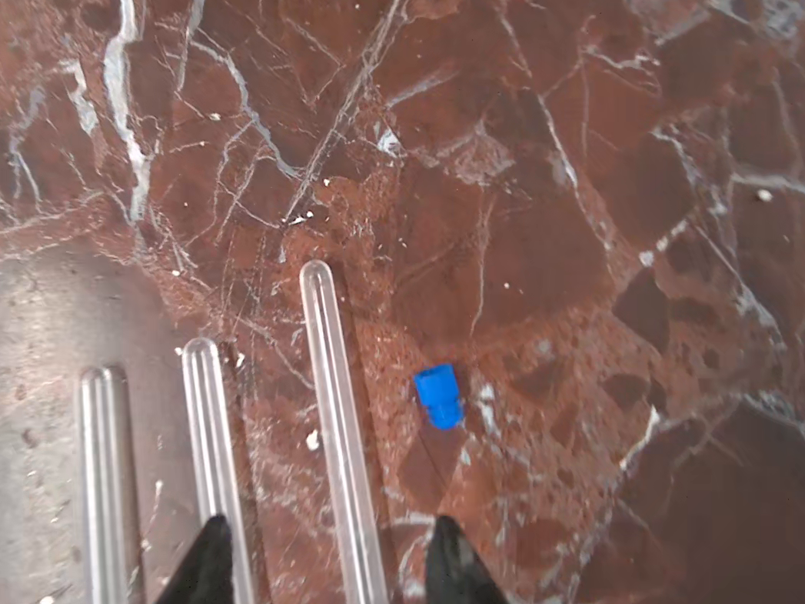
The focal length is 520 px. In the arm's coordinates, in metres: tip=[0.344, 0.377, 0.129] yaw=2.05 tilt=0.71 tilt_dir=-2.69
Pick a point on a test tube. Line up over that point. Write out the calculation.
Test tube: pixel (366, 592)
Going straight down, the gripper lands at: (322, 457)
Offset right in the picture: about 0.017 m
Offset up in the picture: about -0.044 m
Picture right, in the arm's axes = (cos(yaw), sin(yaw)) = (cos(2.05), sin(2.05)) = (-0.461, 0.887)
Picture up, in the arm's axes = (-sin(yaw), cos(yaw)) = (-0.887, -0.461)
Move = offset right * picture right + offset up * picture up = 0.017 * (-0.461, 0.887) + (-0.044) * (-0.887, -0.461) = (0.031, 0.035) m
Target = tip + move = (0.344, 0.377) + (0.031, 0.035) = (0.375, 0.412) m
Length of the move = sqrt(0.031^2 + 0.035^2) = 0.047 m
Lined up to begin with (within 0.02 m)? 0.047 >= 0.02, so no
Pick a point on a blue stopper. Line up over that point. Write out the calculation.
Blue stopper: pixel (437, 387)
Going straight down, the gripper lands at: (322, 457)
Offset right in the picture: about 0.044 m
Offset up in the picture: about 0.024 m
Picture right, in the arm's axes = (cos(yaw), sin(yaw)) = (cos(2.05), sin(2.05)) = (-0.461, 0.887)
Picture up, in the arm's axes = (-sin(yaw), cos(yaw)) = (-0.887, -0.461)
Move = offset right * picture right + offset up * picture up = 0.044 * (-0.461, 0.887) + 0.024 * (-0.887, -0.461) = (-0.042, 0.028) m
Target = tip + move = (0.344, 0.377) + (-0.042, 0.028) = (0.302, 0.405) m
Length of the move = sqrt((-0.042)^2 + 0.028^2) = 0.050 m
Lined up to begin with (within 0.02 m)? 0.050 >= 0.02, so no
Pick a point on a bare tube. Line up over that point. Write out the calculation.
Bare tube: pixel (109, 496)
Going straight down, the gripper lands at: (322, 457)
Offset right in the picture: about -0.083 m
Offset up in the picture: about -0.015 m
Picture right, in the arm's axes = (cos(yaw), sin(yaw)) = (cos(2.05), sin(2.05)) = (-0.461, 0.887)
Picture up, in the arm's axes = (-sin(yaw), cos(yaw)) = (-0.887, -0.461)
Move = offset right * picture right + offset up * picture up = -0.083 * (-0.461, 0.887) + (-0.015) * (-0.887, -0.461) = (0.052, -0.067) m
Target = tip + move = (0.344, 0.377) + (0.052, -0.067) = (0.396, 0.310) m
Length of the move = sqrt(0.052^2 + (-0.067)^2) = 0.085 m
Lined up to begin with (within 0.02 m)? 0.085 >= 0.02, so no
